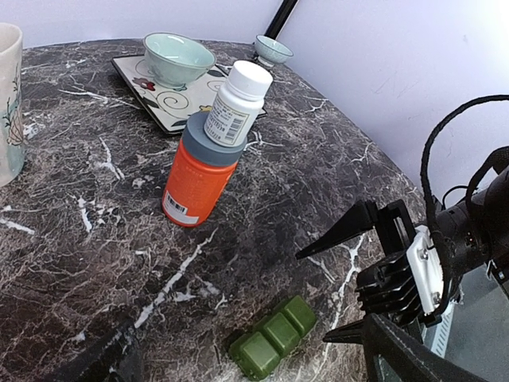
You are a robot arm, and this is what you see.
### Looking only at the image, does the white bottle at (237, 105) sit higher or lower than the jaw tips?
Higher.

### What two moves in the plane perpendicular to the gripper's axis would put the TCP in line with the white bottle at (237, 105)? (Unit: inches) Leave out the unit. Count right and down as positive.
[-0.4, -2.7]

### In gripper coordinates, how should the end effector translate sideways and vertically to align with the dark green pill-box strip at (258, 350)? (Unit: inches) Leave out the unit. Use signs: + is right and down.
[0.2, 4.2]

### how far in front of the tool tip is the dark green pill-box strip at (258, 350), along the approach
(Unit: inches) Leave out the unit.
2.5

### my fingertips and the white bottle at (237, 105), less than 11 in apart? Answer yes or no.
Yes.

